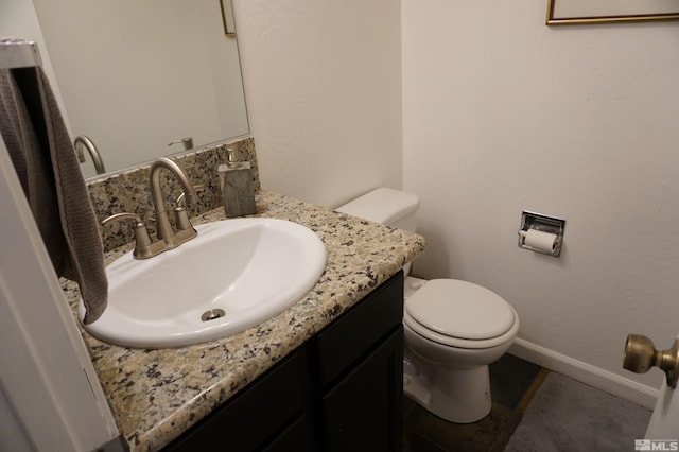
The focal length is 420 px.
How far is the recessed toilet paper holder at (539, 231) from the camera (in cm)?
158.6
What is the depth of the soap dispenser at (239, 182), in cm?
111.5
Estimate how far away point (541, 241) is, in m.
1.561
